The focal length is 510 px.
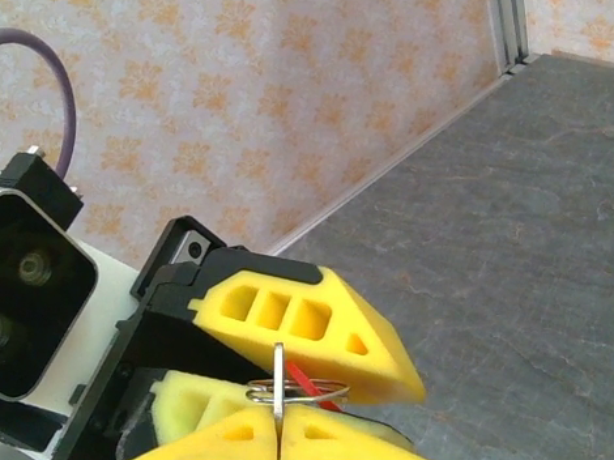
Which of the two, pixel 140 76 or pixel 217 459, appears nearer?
pixel 217 459

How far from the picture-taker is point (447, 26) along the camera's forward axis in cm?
80.4

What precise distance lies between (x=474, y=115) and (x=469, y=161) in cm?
10.5

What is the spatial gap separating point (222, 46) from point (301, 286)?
57.4 centimetres

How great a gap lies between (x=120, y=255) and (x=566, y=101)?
25.80 inches

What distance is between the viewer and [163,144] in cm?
66.6

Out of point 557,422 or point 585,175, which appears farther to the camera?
point 585,175

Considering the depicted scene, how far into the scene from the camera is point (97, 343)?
177 millimetres

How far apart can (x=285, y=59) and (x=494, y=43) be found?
0.388 metres

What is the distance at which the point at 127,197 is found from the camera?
26.53 inches

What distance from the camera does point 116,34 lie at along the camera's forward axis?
58.0 cm

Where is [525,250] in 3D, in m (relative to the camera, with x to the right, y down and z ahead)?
(0.242, 0.023, 0.577)

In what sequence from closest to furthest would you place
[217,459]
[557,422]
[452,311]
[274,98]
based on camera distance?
[217,459], [557,422], [452,311], [274,98]

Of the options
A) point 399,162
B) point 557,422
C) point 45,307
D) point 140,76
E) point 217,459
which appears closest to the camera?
point 217,459

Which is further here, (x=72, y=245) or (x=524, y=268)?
(x=524, y=268)

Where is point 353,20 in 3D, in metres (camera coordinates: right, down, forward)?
(0.064, -0.293, 0.721)

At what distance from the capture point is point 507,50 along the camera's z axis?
865 millimetres

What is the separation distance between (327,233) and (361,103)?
0.708 ft

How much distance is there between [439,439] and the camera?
0.469 meters

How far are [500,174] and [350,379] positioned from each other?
601mm

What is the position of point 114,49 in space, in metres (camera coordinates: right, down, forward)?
(-0.224, -0.210, 0.585)

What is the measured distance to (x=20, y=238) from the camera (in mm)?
125

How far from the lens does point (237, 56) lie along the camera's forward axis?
0.662 meters
